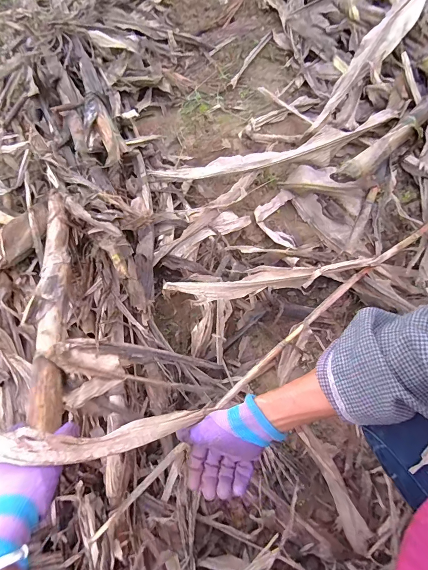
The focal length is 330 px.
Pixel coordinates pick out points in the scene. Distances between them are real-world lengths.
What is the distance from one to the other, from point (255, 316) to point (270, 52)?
3.103ft

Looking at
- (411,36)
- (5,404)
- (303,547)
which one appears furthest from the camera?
(411,36)

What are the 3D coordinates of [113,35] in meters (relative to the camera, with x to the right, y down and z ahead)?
(-0.280, -0.699, 0.927)

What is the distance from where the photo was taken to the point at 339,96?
86.3 centimetres

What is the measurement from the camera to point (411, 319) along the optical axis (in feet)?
1.042

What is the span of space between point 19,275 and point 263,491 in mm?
603

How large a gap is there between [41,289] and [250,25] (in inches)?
44.34

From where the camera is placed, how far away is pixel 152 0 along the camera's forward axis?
1.075 m

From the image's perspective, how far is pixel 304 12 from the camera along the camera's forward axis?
3.488 feet

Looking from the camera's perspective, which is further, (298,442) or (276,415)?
(298,442)

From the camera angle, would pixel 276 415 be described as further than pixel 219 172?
No

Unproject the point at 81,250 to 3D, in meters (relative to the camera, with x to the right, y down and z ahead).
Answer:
(-0.302, -0.079, 0.755)

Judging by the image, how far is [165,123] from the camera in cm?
96.2

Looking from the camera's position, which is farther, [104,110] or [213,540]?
[104,110]

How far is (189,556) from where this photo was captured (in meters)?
0.480

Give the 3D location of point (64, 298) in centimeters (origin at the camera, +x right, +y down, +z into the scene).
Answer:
(-22.5, 2.0, 49.8)

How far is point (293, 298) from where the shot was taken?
2.480 feet

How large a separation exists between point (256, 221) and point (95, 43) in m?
0.676

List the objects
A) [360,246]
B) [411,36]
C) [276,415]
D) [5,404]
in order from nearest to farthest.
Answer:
[276,415] → [5,404] → [360,246] → [411,36]

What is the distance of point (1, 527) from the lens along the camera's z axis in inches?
10.62

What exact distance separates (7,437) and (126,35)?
1081 mm

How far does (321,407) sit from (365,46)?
0.940 meters

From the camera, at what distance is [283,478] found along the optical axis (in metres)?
0.555
